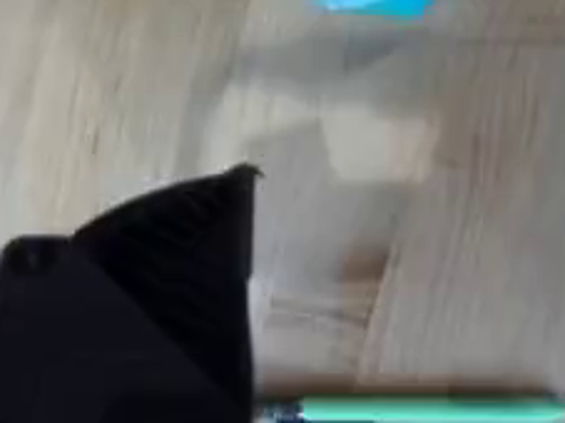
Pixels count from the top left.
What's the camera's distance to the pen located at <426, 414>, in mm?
409 millimetres
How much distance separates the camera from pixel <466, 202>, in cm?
40.3 centimetres
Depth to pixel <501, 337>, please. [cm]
40.5 centimetres
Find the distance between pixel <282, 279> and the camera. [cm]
42.0 centimetres
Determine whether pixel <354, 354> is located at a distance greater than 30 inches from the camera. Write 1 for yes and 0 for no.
0
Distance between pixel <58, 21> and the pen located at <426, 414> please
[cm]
25.0 centimetres
